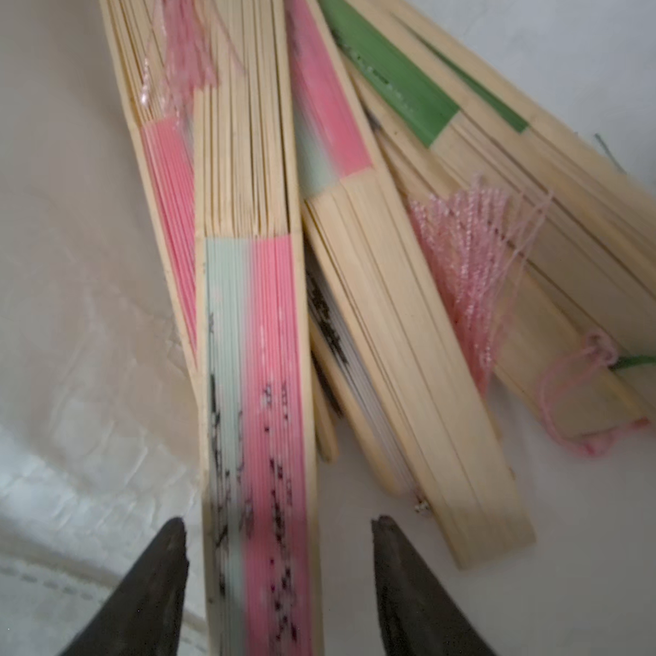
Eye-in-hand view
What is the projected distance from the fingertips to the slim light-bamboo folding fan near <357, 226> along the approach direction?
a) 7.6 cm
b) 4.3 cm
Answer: b) 4.3 cm
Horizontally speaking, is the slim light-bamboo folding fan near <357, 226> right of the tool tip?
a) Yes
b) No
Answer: a) Yes
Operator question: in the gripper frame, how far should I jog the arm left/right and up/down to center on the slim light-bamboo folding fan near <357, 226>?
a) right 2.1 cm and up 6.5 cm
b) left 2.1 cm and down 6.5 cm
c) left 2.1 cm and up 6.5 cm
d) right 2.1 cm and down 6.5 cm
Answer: a) right 2.1 cm and up 6.5 cm
